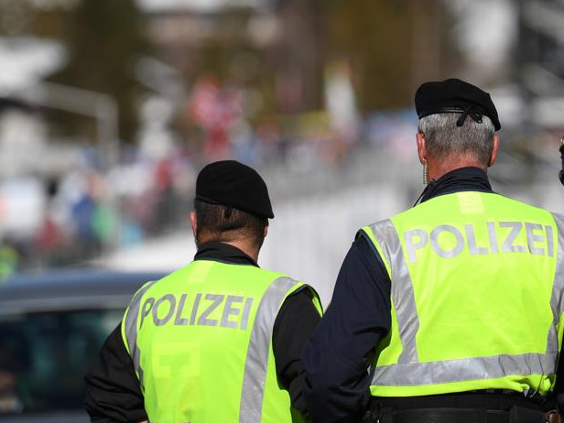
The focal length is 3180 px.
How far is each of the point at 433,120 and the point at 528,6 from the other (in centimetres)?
2778

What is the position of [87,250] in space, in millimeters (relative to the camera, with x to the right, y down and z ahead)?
(-3217, 644, 52807)

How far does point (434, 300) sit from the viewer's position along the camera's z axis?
8.08 metres

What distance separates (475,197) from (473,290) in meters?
0.34

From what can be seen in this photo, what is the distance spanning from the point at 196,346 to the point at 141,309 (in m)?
0.34

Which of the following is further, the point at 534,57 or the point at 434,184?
the point at 534,57

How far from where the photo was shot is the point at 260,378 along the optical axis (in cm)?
868

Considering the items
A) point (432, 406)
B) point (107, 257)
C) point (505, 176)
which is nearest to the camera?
point (432, 406)

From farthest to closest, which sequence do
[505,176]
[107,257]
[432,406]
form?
[107,257] → [505,176] → [432,406]

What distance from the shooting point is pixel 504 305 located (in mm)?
8149

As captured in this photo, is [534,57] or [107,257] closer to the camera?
[534,57]

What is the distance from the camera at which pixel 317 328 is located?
8.23m

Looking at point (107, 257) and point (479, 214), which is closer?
point (479, 214)

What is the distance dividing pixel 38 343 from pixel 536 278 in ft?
22.9

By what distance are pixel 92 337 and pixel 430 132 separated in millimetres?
6443

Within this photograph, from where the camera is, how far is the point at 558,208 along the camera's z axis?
110 feet

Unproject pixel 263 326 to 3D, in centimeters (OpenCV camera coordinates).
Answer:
(-5, 31, 868)

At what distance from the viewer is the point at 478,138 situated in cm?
855

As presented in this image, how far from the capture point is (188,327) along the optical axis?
877 centimetres

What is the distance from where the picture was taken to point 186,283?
8.90 metres

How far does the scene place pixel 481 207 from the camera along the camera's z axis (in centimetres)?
830

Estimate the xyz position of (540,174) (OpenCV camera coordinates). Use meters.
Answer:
(2.78, -0.40, 34.22)

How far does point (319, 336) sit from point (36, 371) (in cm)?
679
